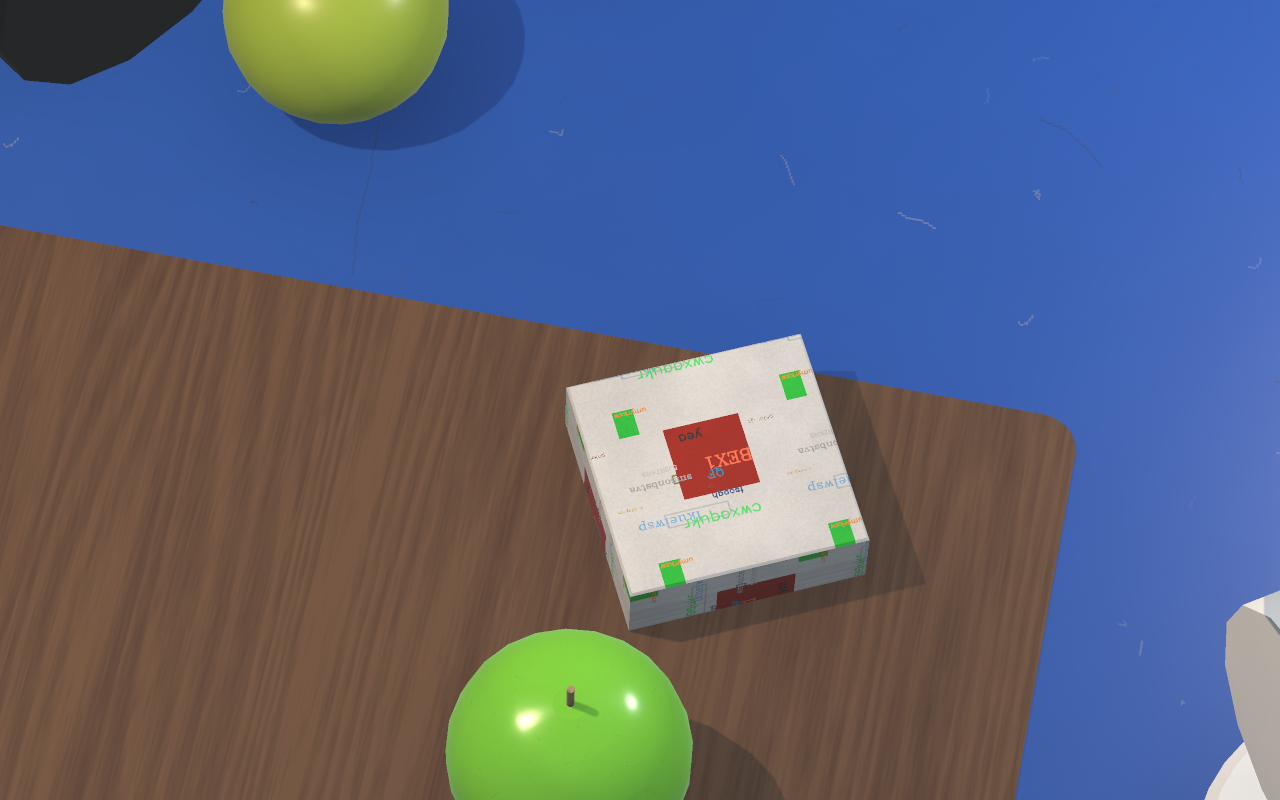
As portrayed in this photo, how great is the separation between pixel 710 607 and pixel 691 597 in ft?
0.042

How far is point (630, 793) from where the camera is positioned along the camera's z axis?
160.6 cm

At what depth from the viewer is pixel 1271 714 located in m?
1.518

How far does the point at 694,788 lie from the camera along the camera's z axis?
167.2 centimetres

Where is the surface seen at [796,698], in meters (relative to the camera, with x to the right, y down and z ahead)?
(0.051, 0.098, 1.689)

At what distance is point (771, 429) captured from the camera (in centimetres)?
170.7

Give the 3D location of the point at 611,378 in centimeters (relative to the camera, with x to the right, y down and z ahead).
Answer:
(-0.9, -0.7, 171.5)

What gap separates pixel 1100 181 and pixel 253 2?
0.300 m

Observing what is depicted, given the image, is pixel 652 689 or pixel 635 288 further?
pixel 635 288

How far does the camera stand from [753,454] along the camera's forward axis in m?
1.702

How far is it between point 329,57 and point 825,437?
212mm

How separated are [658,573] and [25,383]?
230 mm

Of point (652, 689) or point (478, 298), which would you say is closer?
point (652, 689)

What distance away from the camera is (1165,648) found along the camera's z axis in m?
1.701

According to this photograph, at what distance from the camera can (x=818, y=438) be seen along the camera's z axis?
170.5 centimetres

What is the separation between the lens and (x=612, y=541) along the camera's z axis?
168.8cm
